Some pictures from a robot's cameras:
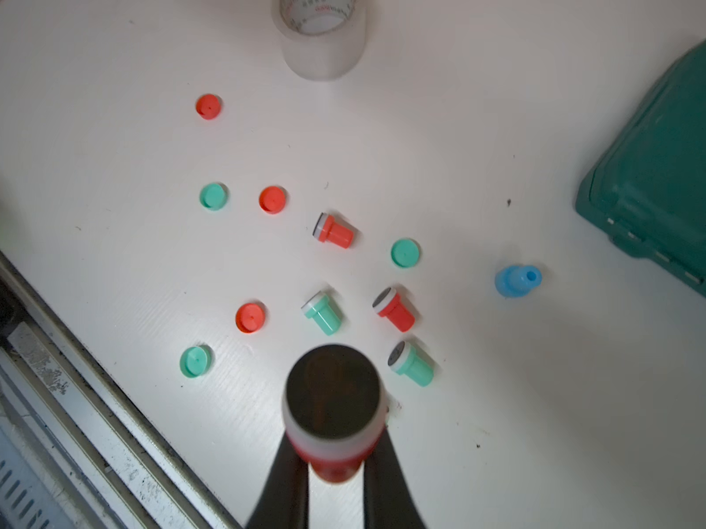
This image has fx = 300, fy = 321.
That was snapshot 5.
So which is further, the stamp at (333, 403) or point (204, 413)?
point (204, 413)
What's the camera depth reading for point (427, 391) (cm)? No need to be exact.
~27 centimetres
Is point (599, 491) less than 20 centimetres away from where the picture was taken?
no
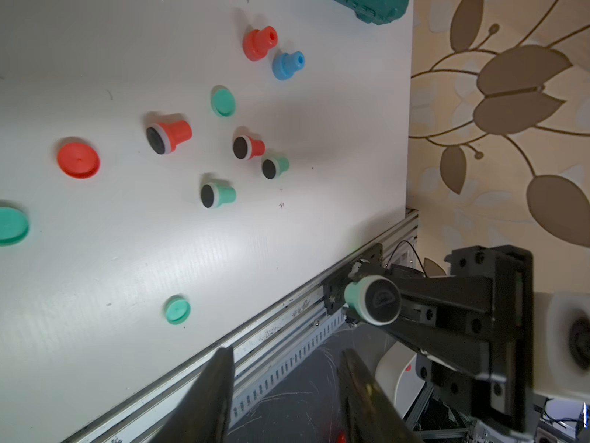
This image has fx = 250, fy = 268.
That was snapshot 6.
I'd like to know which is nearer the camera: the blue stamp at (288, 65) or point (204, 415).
point (204, 415)
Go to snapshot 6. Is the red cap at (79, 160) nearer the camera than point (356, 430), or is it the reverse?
point (356, 430)
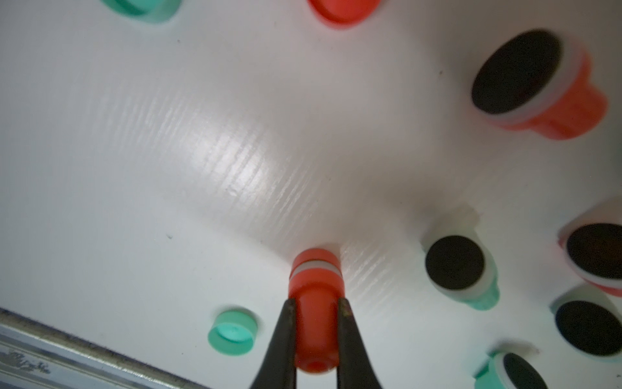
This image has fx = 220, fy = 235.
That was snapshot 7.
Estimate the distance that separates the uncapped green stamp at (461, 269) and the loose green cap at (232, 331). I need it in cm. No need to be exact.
~13 centimetres
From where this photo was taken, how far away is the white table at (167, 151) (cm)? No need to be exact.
~9 centimetres
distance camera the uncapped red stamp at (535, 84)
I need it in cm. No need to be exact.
~7 centimetres
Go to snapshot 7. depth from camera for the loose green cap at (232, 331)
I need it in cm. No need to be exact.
~13 centimetres
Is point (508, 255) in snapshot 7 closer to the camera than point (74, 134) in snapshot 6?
yes
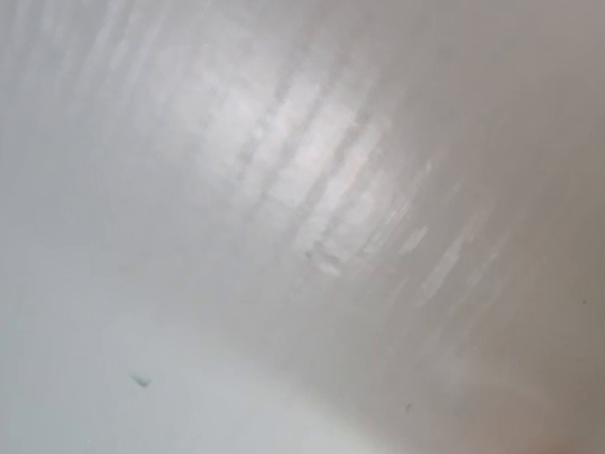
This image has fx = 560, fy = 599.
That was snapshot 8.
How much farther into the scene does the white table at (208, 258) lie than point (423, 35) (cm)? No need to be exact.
~2 centimetres
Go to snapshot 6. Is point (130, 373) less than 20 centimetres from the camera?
no
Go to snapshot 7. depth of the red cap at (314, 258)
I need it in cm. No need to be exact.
~10 centimetres
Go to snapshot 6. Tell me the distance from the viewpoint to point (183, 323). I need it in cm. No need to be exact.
~28 centimetres
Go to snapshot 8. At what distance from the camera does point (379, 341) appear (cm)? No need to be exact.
~9 centimetres
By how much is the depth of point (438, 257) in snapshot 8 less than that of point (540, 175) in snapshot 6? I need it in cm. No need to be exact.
43 centimetres
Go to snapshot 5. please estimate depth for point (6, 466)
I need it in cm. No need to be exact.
~26 centimetres
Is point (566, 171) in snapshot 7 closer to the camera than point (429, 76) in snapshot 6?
yes
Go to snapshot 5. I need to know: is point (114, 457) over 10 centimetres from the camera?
yes
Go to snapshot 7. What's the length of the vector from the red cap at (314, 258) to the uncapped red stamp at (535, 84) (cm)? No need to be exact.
~10 centimetres
